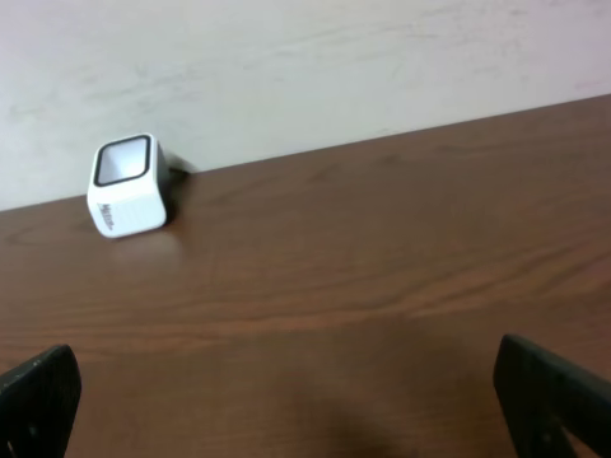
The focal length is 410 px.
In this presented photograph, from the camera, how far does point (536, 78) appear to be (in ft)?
1.85

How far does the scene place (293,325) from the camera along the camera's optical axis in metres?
0.33

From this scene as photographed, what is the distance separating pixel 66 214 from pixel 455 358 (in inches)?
21.57

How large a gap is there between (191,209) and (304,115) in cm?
20.4

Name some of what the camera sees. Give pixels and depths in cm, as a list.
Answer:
- scanner (131, 187): 46.3 cm
- pale wall (284, 64): 53.8 cm

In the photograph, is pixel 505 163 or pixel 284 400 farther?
pixel 505 163

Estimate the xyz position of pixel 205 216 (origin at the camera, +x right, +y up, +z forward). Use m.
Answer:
(-0.123, 0.015, 0.500)

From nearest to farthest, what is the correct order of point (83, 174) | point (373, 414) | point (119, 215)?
1. point (373, 414)
2. point (119, 215)
3. point (83, 174)

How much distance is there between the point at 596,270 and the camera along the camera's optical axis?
0.32 meters

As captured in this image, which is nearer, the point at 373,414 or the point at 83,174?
the point at 373,414

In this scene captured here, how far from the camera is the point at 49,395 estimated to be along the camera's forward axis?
80mm

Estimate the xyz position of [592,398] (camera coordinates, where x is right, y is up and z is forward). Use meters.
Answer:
(0.047, -0.028, 0.071)

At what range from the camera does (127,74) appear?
0.54 m

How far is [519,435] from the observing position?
90 millimetres

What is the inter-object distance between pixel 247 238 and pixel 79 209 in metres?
0.31

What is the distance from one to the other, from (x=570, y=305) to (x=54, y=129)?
2.121 ft

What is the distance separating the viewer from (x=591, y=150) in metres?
0.47

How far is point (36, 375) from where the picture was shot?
0.08m
